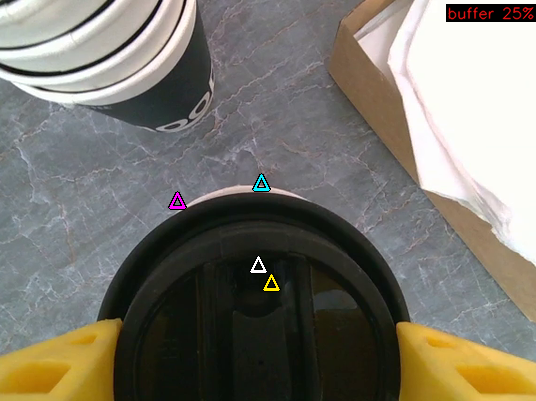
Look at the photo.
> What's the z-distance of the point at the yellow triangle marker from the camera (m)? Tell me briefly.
Around 0.09 m.
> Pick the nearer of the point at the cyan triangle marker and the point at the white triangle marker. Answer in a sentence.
The point at the white triangle marker sits closer.
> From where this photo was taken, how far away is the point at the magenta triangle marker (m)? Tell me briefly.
0.24 m, roughly.
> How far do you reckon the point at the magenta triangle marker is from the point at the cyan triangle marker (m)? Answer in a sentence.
It comes to 0.06 m.
